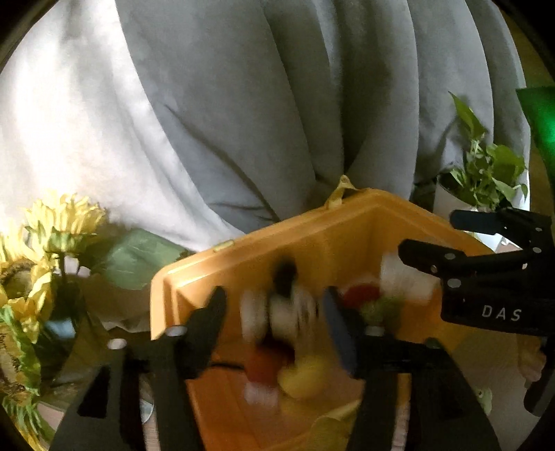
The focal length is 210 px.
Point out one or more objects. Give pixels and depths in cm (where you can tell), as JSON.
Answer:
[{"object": "Mickey plush", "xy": [281, 312]}, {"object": "orange bin", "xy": [243, 257], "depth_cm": 20.4}]

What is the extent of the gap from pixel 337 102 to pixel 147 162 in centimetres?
22.6

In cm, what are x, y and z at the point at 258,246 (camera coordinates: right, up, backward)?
(-1.7, -1.1, -20.8)

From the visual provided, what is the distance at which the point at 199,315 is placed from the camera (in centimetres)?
9.4

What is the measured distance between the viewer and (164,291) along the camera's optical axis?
163 millimetres

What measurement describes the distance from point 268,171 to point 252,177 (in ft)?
0.073

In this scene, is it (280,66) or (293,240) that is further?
(293,240)

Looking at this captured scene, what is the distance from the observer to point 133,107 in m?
0.174

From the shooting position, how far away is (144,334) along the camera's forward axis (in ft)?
0.901

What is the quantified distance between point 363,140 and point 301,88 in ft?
0.352

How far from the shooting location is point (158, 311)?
0.142 meters

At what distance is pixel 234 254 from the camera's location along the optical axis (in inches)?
7.92

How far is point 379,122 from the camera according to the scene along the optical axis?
7.81 inches

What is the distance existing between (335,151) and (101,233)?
28.4 cm

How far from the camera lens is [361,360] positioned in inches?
2.57

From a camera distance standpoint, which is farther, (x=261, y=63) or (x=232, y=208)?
(x=232, y=208)

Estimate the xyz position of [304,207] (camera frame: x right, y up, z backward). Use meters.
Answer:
(0.036, 0.035, -0.262)

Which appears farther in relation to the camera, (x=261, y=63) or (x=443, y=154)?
(x=443, y=154)
